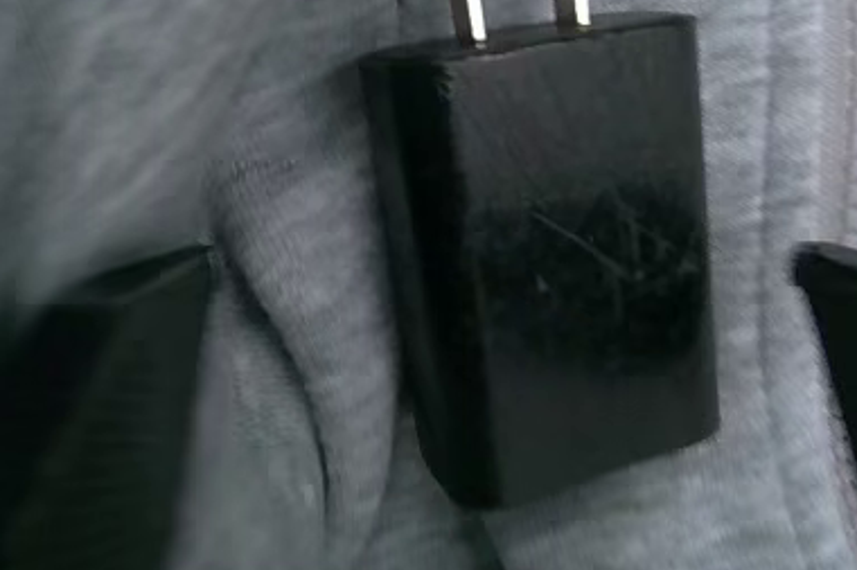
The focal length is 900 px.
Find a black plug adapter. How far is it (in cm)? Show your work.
Location: (535, 149)
Endpoints: (384, 215), (701, 167)
Apparent span = √((701 - 384)² + (215 - 167)²) = 321 px
Physical span ≈ 3.5 cm
Depth = focal length × physical span / apparent span = 900 × 3.5 / 321 = 9.8 cm
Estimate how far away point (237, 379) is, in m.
0.09
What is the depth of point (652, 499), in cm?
10.6
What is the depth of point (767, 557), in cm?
10.8
